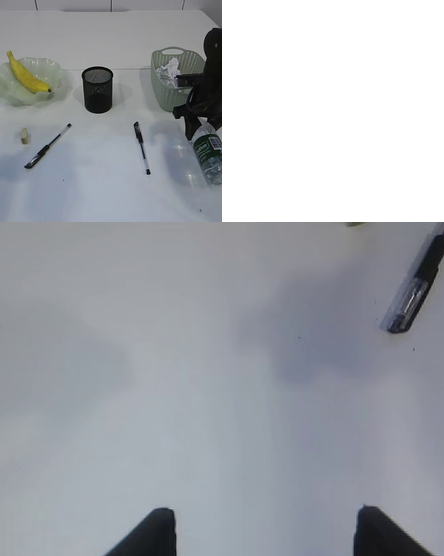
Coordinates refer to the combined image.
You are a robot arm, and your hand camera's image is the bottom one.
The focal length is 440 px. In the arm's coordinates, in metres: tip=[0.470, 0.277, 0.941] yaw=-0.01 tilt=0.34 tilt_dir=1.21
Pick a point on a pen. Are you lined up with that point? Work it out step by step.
Pen: pixel (417, 285)
Where the gripper would land: (230, 460)
Offset right in the picture ≈ 0.119 m
Offset up in the picture ≈ 0.113 m
Picture right, in the arm's axes = (cos(yaw), sin(yaw)) = (cos(-0.01), sin(-0.01)) = (1.000, -0.010)
Picture up, in the arm's axes = (-sin(yaw), cos(yaw)) = (0.010, 1.000)
Move = offset right × picture right + offset up × picture up = 0.119 × (1.000, -0.010) + 0.113 × (0.010, 1.000) = (0.120, 0.112) m
Target = tip + move = (0.470, 0.277) + (0.120, 0.112) = (0.590, 0.389) m
Distance to move = √(0.120² + 0.112²) = 0.164 m
Lined up (within 0.02 m)? 0.164 ≥ 0.02, so no
